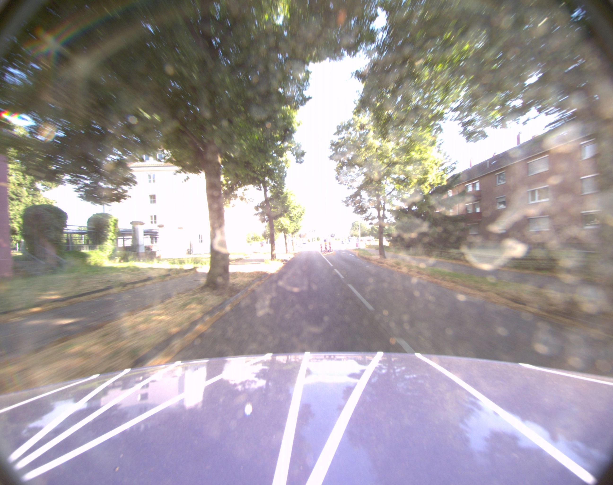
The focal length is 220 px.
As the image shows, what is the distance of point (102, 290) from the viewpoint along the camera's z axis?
7.81 meters

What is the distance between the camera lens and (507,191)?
78.1 feet

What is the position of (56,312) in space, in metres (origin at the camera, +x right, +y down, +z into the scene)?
(-6.10, 1.64, 5.23)

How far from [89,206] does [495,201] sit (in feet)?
115

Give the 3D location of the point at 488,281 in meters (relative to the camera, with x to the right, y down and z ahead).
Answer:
(6.54, 1.34, 7.78)

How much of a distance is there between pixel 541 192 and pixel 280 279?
98.2ft

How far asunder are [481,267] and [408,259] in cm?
581

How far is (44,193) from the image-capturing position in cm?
2581

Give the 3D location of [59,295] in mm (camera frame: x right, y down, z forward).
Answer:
(-8038, 1645, 6979)

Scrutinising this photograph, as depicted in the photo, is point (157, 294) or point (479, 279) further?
point (479, 279)

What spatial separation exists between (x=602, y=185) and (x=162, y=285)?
490 inches

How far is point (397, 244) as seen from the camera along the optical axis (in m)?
28.7

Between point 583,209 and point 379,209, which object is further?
point 583,209

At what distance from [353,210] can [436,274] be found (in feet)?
29.6

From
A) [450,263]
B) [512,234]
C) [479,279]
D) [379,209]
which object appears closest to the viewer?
[479,279]

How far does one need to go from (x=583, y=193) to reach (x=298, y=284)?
2472 centimetres

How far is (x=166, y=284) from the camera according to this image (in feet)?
28.9

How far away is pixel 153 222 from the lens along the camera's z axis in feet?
93.4

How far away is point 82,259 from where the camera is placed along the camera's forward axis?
14312 millimetres

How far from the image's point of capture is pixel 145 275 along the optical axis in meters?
11.1

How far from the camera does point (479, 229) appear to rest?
27.8m

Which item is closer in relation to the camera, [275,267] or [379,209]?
[275,267]

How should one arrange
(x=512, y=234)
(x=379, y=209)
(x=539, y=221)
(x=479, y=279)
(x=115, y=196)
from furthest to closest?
(x=512, y=234) > (x=539, y=221) > (x=379, y=209) > (x=115, y=196) > (x=479, y=279)
